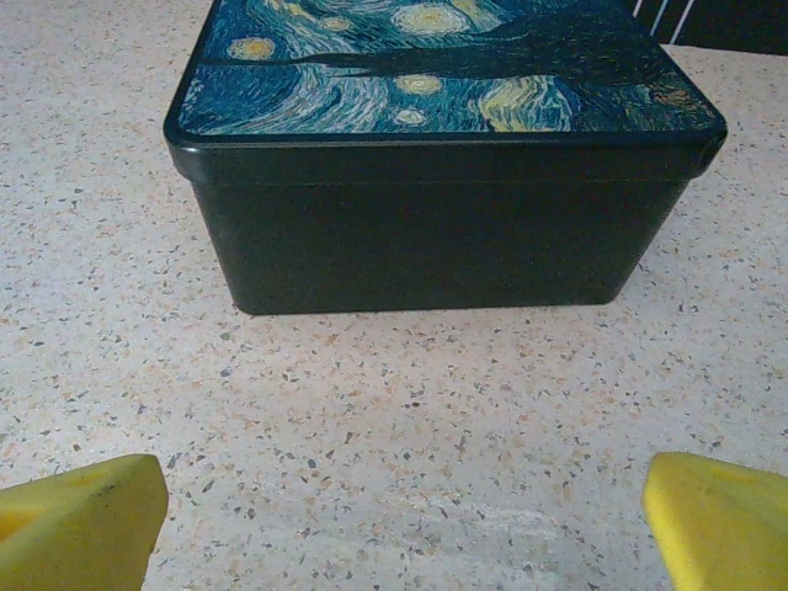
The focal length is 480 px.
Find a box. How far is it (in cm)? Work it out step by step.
Pixel: (384, 154)
Edge pixels: (172, 156), (713, 156)
Size in the image = 713 − 172 = 541 px
Real size ≈ 16.5 cm
Distance from the camera = focal length × real size / size in the image = 480 × 16.5 / 541 = 14.6 cm
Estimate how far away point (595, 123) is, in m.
0.148
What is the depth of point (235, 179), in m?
0.142
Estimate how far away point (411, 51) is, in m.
0.172
